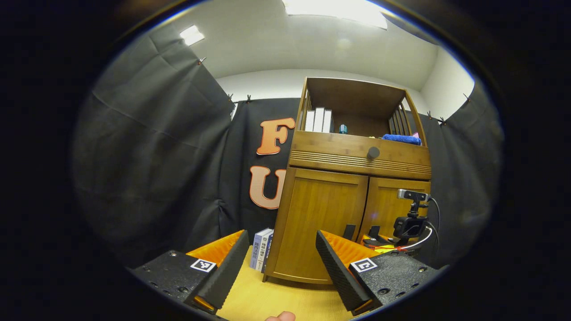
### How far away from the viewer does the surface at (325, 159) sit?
0.467 meters

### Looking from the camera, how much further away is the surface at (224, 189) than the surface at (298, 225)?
0.590 meters

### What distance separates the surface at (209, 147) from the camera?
0.963 meters

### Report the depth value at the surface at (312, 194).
0.447 meters

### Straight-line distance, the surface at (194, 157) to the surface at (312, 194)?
0.806 meters

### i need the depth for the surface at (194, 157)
0.822 meters

